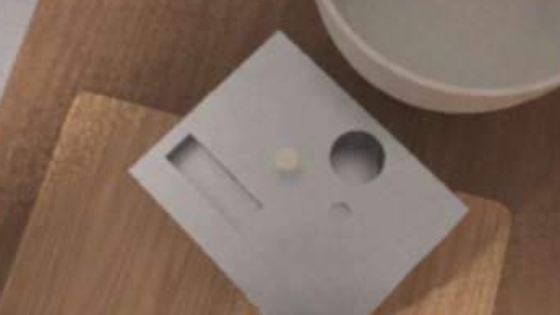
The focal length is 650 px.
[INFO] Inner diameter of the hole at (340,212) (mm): 10 millimeters
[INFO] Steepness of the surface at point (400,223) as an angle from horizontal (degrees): 0 deg
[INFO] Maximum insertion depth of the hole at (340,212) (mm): 5 millimeters
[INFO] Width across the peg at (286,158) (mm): 12 millimeters
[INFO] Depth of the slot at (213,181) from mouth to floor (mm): 13 millimeters
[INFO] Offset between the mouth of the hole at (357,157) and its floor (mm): 36 millimeters
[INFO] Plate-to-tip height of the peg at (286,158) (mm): 16 millimeters
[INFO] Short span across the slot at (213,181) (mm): 19 millimeters
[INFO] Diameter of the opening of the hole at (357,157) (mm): 30 millimeters
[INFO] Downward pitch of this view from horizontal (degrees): 77 deg
